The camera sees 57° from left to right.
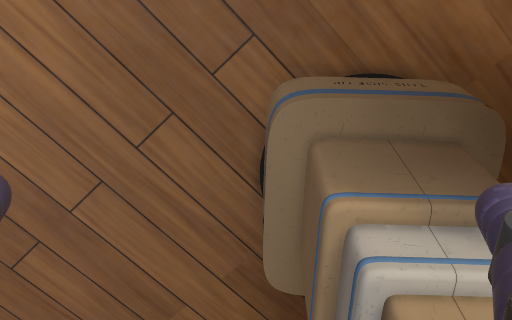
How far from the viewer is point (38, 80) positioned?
1150 millimetres

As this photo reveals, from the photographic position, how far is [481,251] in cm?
68.6

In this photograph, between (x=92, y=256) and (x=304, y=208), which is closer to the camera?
(x=304, y=208)

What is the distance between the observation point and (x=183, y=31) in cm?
109.9

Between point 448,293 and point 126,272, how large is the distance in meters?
0.986

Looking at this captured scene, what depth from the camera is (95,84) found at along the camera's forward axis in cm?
115.2

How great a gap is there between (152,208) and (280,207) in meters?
0.412

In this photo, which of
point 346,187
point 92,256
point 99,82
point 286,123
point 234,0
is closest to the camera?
point 346,187

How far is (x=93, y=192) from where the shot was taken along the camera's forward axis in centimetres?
127.4

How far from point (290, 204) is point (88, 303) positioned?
2.526 feet

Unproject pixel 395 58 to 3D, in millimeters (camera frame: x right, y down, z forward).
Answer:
(331, -241, 1119)

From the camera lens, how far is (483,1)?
1.065 metres

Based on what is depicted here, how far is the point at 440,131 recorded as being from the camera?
98.2cm

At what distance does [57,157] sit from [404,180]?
2.895 feet

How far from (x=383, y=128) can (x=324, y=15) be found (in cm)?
30.4

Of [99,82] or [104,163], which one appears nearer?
[99,82]

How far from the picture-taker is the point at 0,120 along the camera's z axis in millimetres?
1193

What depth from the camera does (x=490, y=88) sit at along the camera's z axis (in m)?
1.146

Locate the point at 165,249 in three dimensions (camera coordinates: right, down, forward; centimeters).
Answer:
(-25.8, 25.5, 134.6)

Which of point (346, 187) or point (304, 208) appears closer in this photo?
point (346, 187)

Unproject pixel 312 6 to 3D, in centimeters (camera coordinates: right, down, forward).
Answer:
(12.8, -34.9, 107.3)

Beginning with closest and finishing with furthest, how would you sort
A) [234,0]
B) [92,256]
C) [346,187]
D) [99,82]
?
[346,187] → [234,0] → [99,82] → [92,256]

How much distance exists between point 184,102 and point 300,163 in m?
0.347
